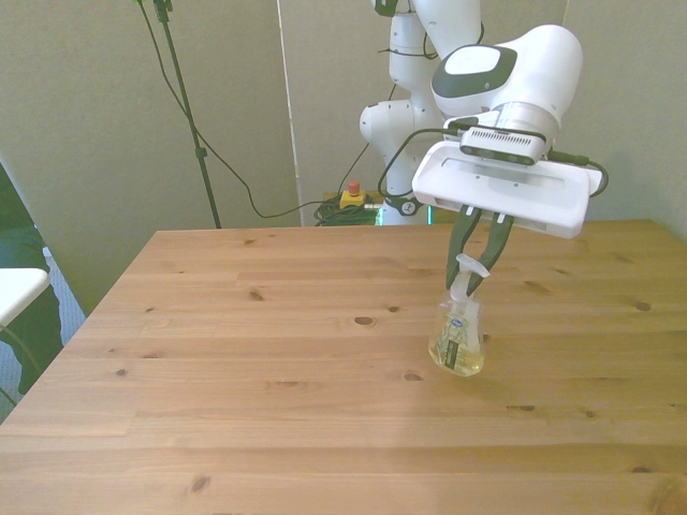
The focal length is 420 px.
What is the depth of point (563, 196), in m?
0.46
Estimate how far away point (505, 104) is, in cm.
49.8
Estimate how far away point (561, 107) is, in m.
0.50
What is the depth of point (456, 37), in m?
0.68
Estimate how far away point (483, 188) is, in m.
0.49
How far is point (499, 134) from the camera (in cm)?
48.4
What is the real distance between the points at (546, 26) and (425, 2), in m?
0.22
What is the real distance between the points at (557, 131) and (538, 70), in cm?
7.5
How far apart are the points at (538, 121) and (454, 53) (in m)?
0.15
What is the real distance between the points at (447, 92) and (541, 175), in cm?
16.4
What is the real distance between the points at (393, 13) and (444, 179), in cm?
50.6
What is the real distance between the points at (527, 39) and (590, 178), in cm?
20.1
